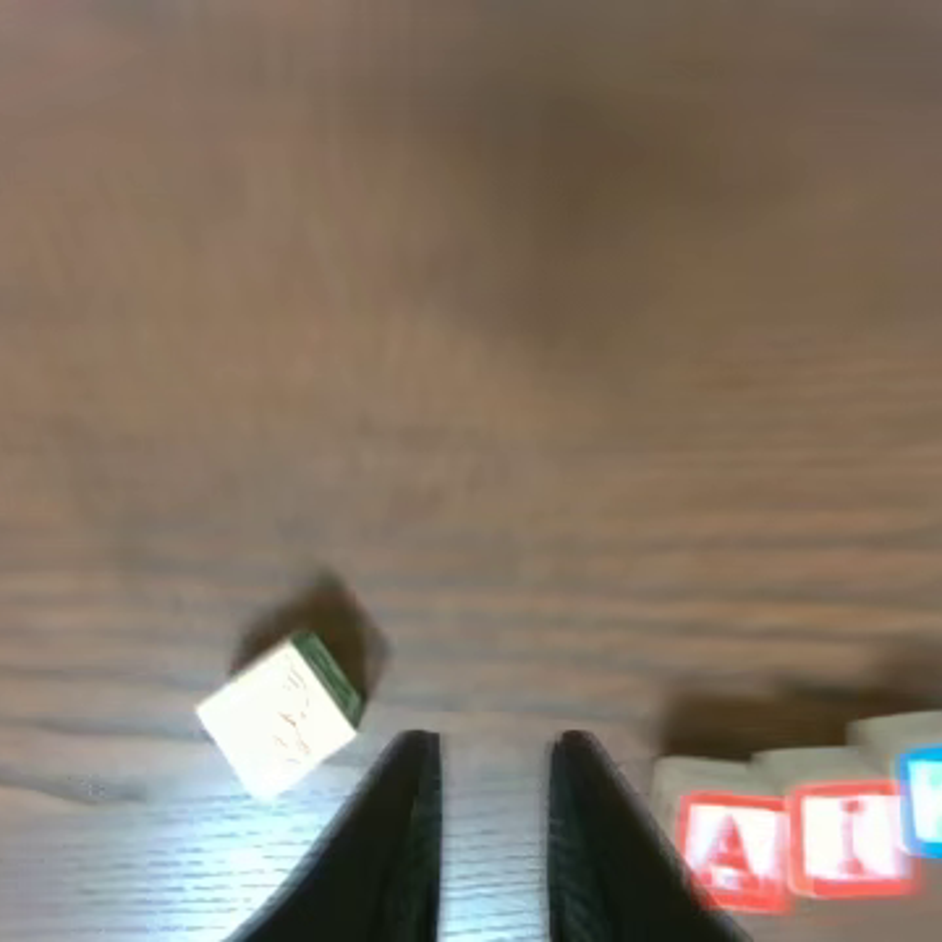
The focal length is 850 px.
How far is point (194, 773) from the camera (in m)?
0.250
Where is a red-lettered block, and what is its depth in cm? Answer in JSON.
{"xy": [851, 862], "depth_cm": 22.6}
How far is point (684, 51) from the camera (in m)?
0.259
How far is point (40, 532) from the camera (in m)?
0.250
